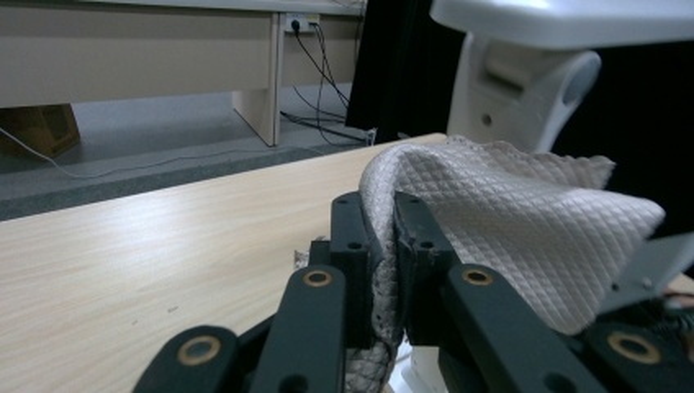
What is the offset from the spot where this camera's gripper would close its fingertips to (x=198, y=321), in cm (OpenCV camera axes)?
(-15.0, 11.1, 22.4)

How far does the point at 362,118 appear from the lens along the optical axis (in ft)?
5.988

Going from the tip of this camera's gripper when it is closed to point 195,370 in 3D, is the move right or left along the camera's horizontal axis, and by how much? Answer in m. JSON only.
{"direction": "left", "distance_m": 0.032}

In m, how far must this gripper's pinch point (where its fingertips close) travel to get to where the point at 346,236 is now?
0.033

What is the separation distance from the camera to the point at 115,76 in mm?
1360

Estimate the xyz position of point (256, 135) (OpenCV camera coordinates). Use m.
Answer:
(-0.523, -0.361, 2.054)

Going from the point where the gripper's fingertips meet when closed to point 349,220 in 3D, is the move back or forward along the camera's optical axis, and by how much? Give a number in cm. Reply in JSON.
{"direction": "back", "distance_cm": 2.3}

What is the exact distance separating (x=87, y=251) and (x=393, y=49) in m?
1.486

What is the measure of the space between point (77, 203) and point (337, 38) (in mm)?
1353

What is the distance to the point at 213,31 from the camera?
57.38 inches

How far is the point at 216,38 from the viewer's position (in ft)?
4.853

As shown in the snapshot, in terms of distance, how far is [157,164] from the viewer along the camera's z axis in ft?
5.479

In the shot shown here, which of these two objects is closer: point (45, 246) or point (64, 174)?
point (45, 246)

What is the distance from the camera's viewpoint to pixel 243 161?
180.4 cm

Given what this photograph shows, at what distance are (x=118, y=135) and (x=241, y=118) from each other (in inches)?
26.19

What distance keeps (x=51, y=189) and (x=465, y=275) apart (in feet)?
5.963

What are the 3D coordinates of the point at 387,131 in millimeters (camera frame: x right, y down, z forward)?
(203, -330, 1785)

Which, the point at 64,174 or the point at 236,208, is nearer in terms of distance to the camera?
the point at 236,208

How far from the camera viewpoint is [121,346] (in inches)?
12.12

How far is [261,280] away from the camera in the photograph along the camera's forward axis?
0.390 meters

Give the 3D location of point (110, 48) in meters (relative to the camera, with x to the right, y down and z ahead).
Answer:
(-0.871, -0.551, 1.298)

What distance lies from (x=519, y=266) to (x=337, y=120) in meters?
2.226

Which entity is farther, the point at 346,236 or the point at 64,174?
the point at 64,174

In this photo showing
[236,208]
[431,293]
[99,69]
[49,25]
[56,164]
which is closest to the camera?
[431,293]

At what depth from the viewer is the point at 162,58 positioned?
141.3 centimetres

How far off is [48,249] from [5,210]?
4.268ft

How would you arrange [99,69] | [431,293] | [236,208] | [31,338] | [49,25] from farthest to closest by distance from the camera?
[99,69] → [49,25] → [236,208] → [31,338] → [431,293]
